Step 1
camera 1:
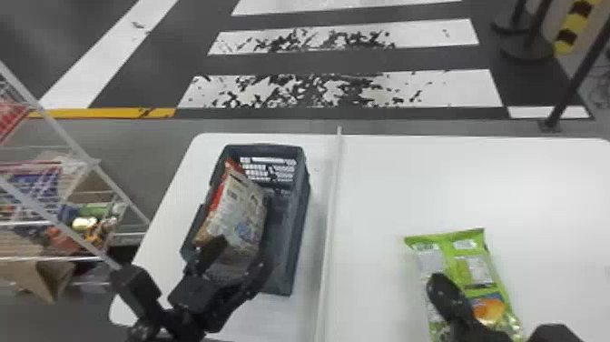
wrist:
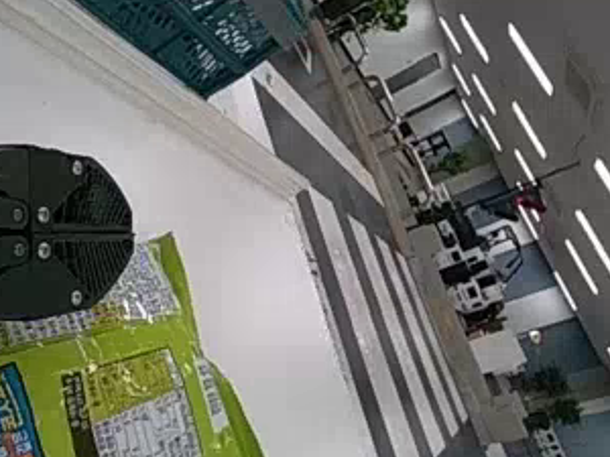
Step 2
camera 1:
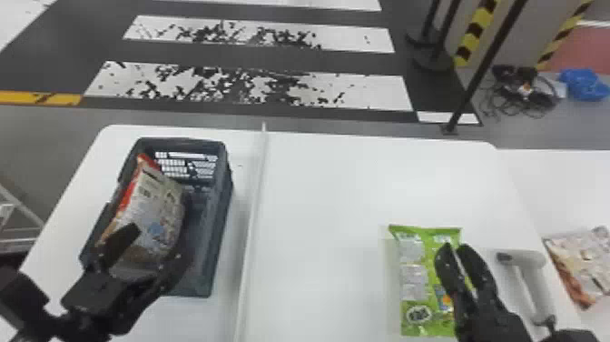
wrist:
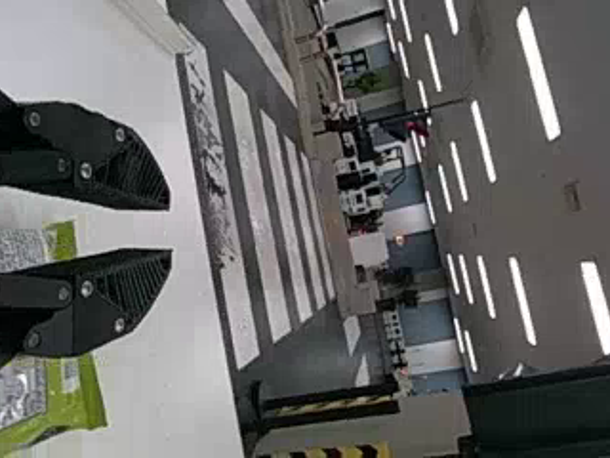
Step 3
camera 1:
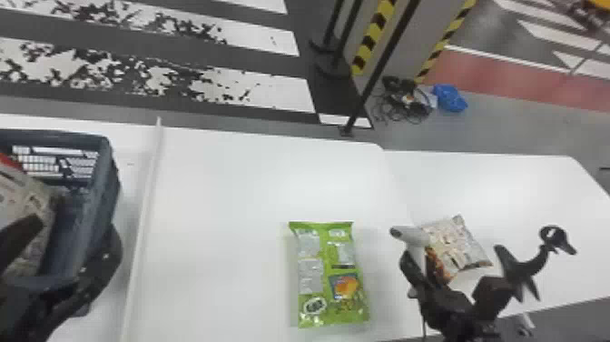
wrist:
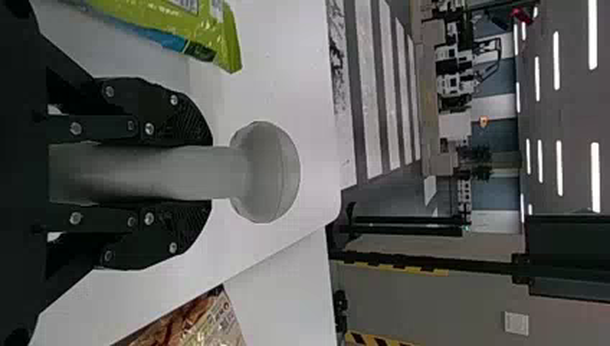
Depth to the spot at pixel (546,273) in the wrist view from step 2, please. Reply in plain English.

Relative to the camera, the spot at pixel (546,273) in the wrist view from step 2 sits at a depth of 4.84 metres.

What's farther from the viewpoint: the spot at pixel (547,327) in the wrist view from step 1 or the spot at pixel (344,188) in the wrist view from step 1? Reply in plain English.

Of the spot at pixel (547,327) in the wrist view from step 1 and the spot at pixel (344,188) in the wrist view from step 1, the one farther from the camera is the spot at pixel (547,327) in the wrist view from step 1.

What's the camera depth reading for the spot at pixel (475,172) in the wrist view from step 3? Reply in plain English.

The image puts the spot at pixel (475,172) in the wrist view from step 3 at a depth of 14.11 metres.

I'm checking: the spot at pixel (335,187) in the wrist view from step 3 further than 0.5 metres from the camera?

yes

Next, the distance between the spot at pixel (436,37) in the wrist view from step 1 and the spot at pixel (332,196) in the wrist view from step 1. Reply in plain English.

The spot at pixel (332,196) in the wrist view from step 1 lies at a distance from the spot at pixel (436,37) in the wrist view from step 1 of about 10.31 metres.

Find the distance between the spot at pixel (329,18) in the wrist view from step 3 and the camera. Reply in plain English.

Seen from the camera, the spot at pixel (329,18) in the wrist view from step 3 lies at a depth of 2.44 metres.

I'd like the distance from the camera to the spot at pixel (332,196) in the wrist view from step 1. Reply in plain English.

The spot at pixel (332,196) in the wrist view from step 1 lies at roughly 4.25 metres from the camera.

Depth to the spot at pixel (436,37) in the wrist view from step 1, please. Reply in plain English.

The distance from the camera to the spot at pixel (436,37) in the wrist view from step 1 is 12.60 metres.

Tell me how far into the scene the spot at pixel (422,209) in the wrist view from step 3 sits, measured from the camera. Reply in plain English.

The spot at pixel (422,209) in the wrist view from step 3 lies at roughly 6.10 metres from the camera.

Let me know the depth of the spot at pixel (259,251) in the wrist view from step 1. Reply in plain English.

The image puts the spot at pixel (259,251) in the wrist view from step 1 at a depth of 0.51 metres.

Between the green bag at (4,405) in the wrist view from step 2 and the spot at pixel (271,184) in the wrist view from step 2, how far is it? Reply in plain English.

The 3D distance between the spot at pixel (271,184) in the wrist view from step 2 and the green bag at (4,405) in the wrist view from step 2 comes to 3.92 metres.

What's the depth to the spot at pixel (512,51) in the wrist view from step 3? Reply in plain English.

The camera is separated from the spot at pixel (512,51) in the wrist view from step 3 by 13.20 metres.

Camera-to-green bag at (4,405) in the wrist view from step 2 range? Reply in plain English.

The z-distance from the camera to the green bag at (4,405) in the wrist view from step 2 is 0.23 metres.

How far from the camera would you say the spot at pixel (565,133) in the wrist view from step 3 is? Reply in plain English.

The distance between the lens and the spot at pixel (565,133) in the wrist view from step 3 is 6.49 metres.

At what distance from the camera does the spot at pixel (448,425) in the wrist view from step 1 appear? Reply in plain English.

Along the camera's viewing axis, the spot at pixel (448,425) in the wrist view from step 1 is 4.50 metres out.

